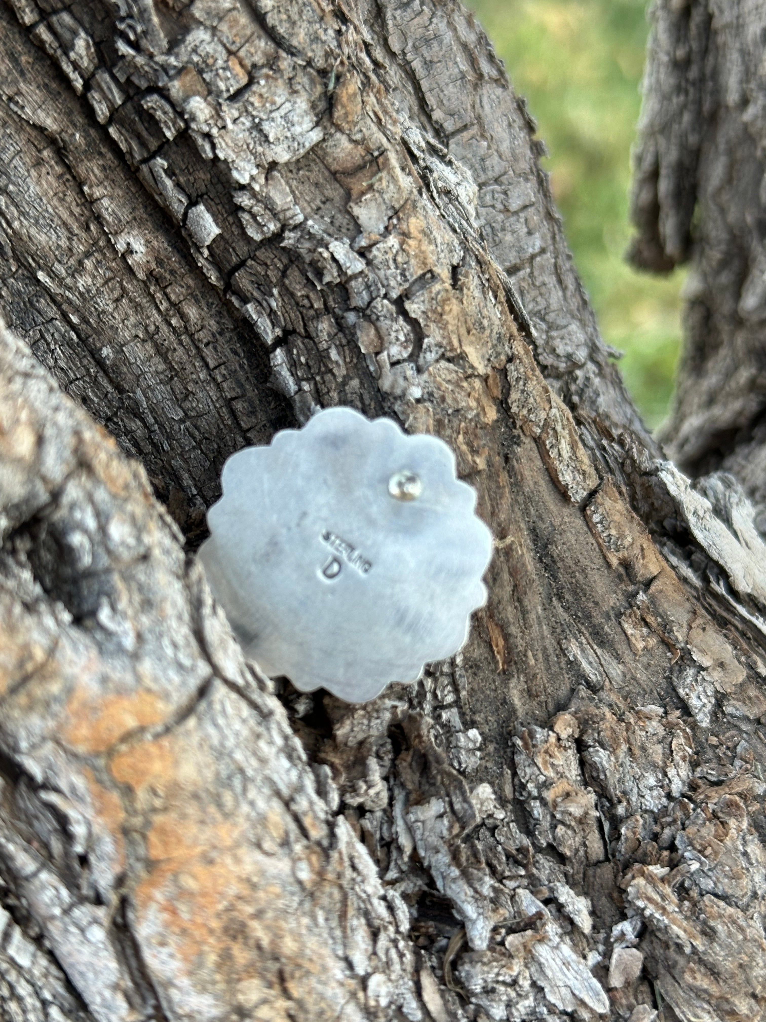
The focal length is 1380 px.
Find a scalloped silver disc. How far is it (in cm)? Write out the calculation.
Pixel: (346, 553)
Edge pixels: (230, 459), (461, 645)
Apparent size = √((461 − 230)² + (645 − 459)²) = 297 px
Real size ≈ 3.1 cm
Distance from the camera = focal length × real size / apparent size = 1380 × 3.1 / 297 = 14.4 cm
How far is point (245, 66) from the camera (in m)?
0.145
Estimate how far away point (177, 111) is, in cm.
14.6
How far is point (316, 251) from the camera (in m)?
0.151
